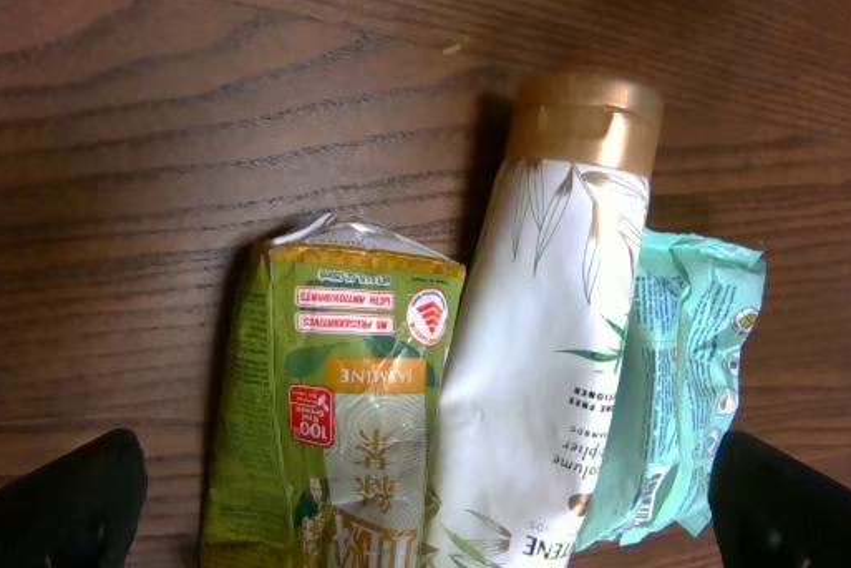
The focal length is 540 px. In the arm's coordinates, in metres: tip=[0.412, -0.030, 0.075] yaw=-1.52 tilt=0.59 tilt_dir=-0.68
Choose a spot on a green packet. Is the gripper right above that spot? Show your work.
Green packet: at (702, 274)
Going straight down, the gripper lands at: (348, 404)
Offset right in the image ≈ 0.144 m
Offset up in the image ≈ 0.030 m
Image right, in the arm's axes = (cos(yaw), sin(yaw)) = (cos(-1.52), sin(-1.52)) = (0.051, -0.999)
Image up, in the arm's axes = (-sin(yaw), cos(yaw)) = (0.999, 0.051)
Move = offset right · image right + offset up · image up = 0.144 · (0.051, -0.999) + 0.030 · (0.999, 0.051) = (0.037, -0.142) m
New position = tip + move = (0.412, -0.030) + (0.037, -0.142) = (0.449, -0.172) m
Distance to move = √(0.037² + (-0.142)²) = 0.147 m
Lined up (within 0.02 m)? 0.147 ≥ 0.02, so no
